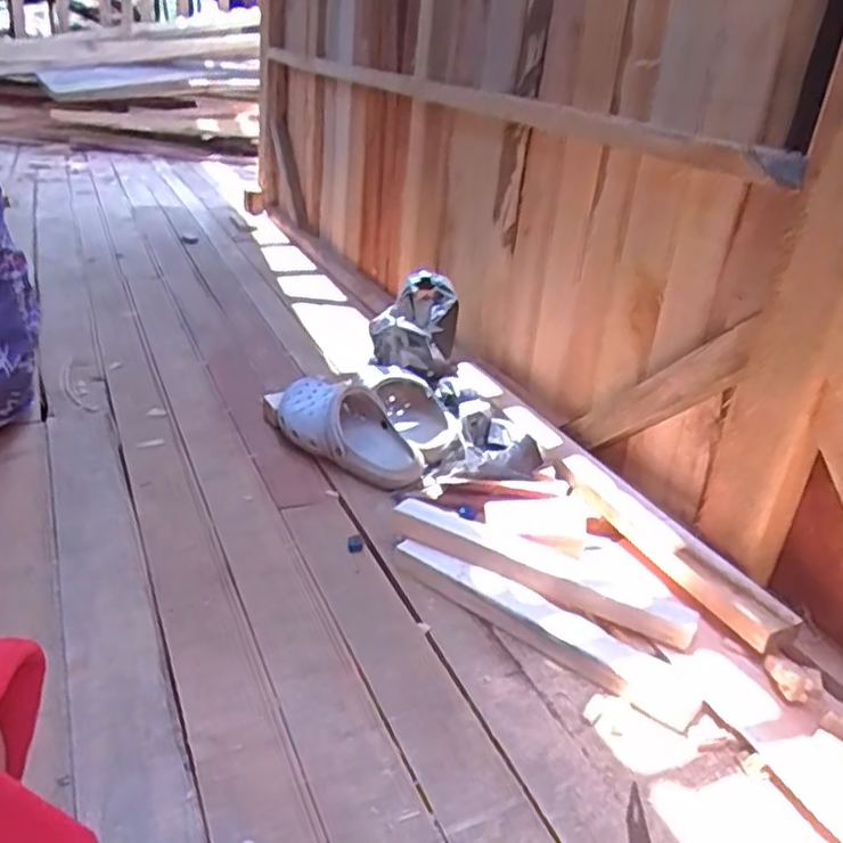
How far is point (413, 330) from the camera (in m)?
1.262
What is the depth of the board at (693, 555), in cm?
95.7
